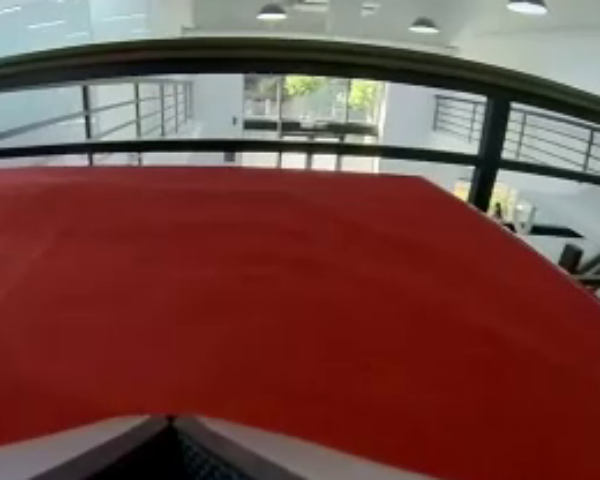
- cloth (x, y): column 215, row 287
